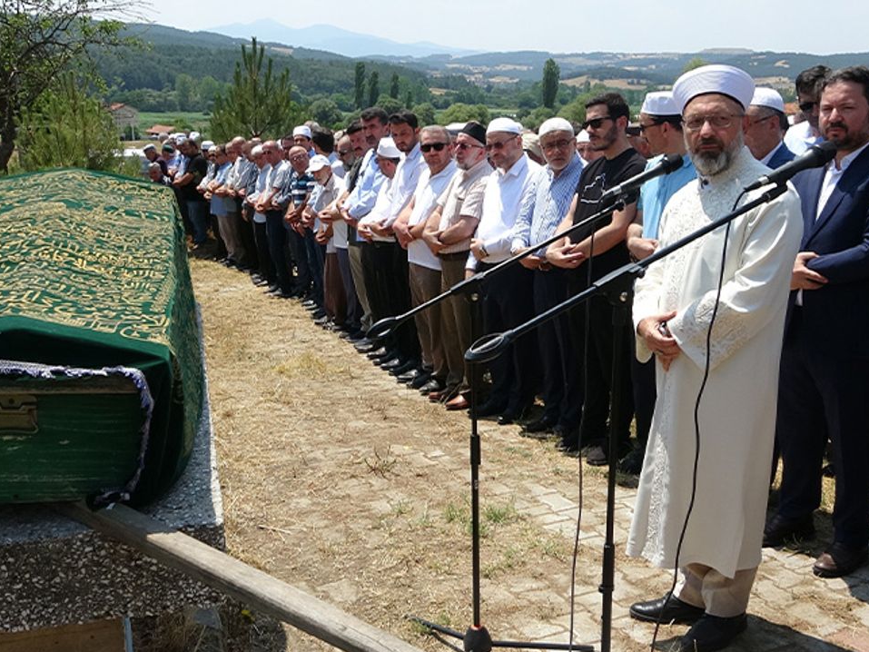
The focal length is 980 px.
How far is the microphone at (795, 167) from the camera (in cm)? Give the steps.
Edges: (745, 192), (830, 141)
Actual size parallel to the image plane ≈ 27.4 cm
Size in the image = √((830 − 745)² + (192 − 141)²) = 99 px
Distance from the camera = focal length × actual size ÷ size in the image = 980 × 27.4 ÷ 99 = 271.2 cm
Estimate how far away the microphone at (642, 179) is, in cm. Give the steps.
Edges: (599, 200), (683, 156)
Actual size parallel to the image plane ≈ 31.6 cm
Size in the image = √((683 − 599)² + (200 − 156)²) = 95 px
Distance from the camera = focal length × actual size ÷ size in the image = 980 × 31.6 ÷ 95 = 326.0 cm
